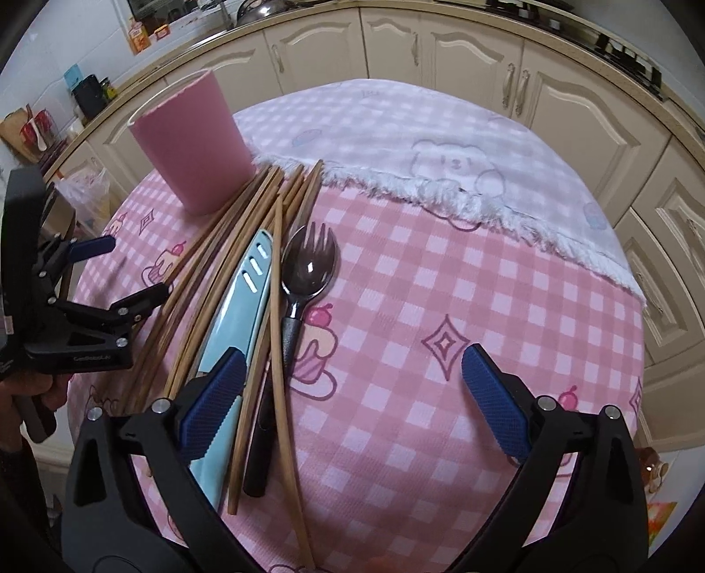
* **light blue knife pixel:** [238, 309]
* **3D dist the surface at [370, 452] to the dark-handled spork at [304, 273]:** 10.4 cm
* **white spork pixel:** not in this picture
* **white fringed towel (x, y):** [441, 146]
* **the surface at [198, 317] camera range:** 15.5 cm
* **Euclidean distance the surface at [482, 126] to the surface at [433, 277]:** 18.1 cm
